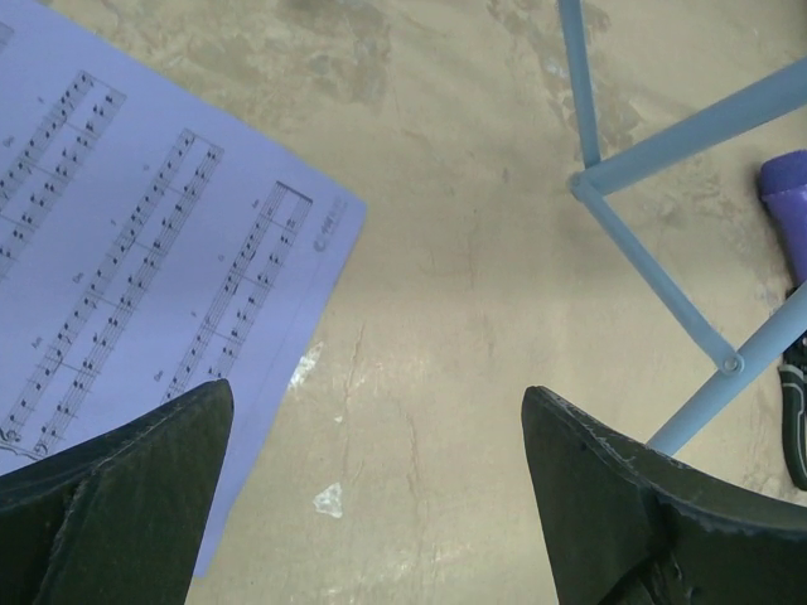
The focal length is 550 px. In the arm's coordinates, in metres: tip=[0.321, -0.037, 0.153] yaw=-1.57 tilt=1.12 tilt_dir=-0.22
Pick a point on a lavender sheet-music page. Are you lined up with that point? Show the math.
Lavender sheet-music page: pixel (107, 242)
Spot straight below the gripper: (266, 411)
Error right in the picture ≈ -0.080 m
Error up in the picture ≈ 0.076 m
Picture right, in the arm's axes = (cos(yaw), sin(yaw)) = (cos(-1.57), sin(-1.57)) = (0.001, -1.000)
Picture up, in the arm's axes = (-sin(yaw), cos(yaw)) = (1.000, 0.001)
Move = error right × picture right + error up × picture up = -0.080 × (0.001, -1.000) + 0.076 × (1.000, 0.001) = (0.076, 0.080) m
Target = tip + move = (0.321, -0.037) + (0.076, 0.080) = (0.397, 0.043) m
Length of the move = √(0.076² + 0.080²) = 0.110 m
Lined up (within 0.02 m)? 0.110 ≥ 0.02, so no
